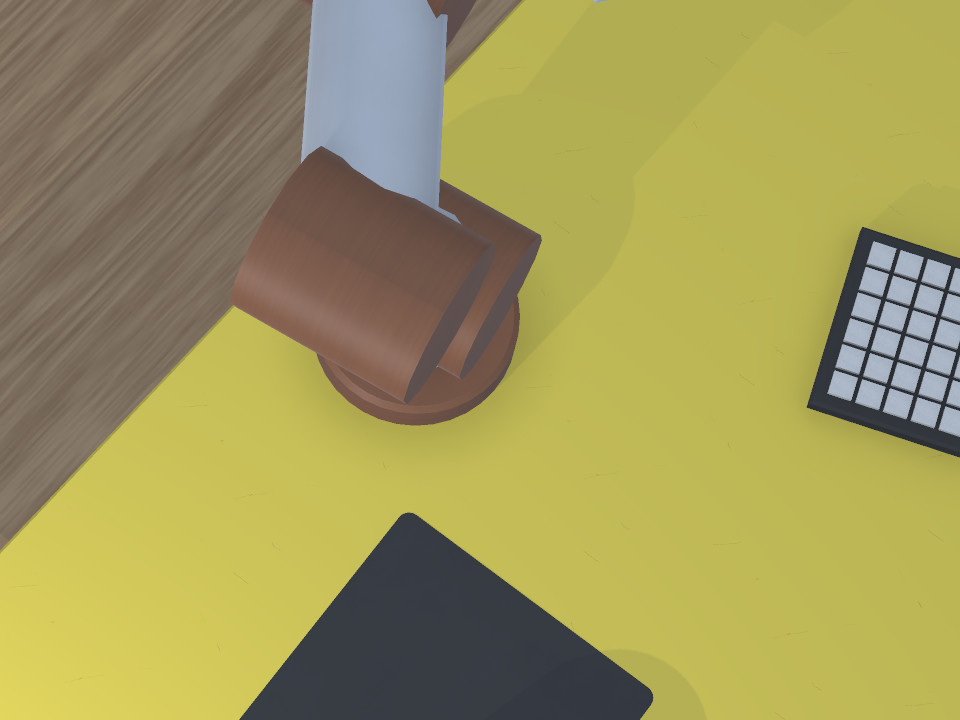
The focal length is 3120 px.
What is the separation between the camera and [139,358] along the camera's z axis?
2.844 m

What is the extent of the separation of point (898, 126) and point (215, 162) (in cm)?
95.1

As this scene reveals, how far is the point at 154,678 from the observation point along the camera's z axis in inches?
77.59

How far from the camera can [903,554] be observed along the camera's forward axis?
6.647 feet

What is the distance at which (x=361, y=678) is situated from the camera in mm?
1979

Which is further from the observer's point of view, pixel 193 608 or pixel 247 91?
pixel 247 91

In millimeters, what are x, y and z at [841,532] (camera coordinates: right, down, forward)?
(235, 112, 2028)

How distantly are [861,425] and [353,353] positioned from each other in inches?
18.73

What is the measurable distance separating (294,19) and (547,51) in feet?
2.865

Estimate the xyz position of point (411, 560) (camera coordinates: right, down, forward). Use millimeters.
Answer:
(-44, 129, 2004)

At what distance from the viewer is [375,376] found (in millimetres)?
1707

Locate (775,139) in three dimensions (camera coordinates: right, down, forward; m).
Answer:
(0.200, -0.149, 2.108)

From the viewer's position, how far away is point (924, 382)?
80.49 inches

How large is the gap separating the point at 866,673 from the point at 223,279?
1.034m

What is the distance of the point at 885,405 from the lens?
80.24 inches

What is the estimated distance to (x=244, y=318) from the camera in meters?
2.047

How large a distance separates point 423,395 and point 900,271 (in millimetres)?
332

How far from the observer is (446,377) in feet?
6.582

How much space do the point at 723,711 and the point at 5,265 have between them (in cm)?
110.1

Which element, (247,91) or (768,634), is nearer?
(768,634)
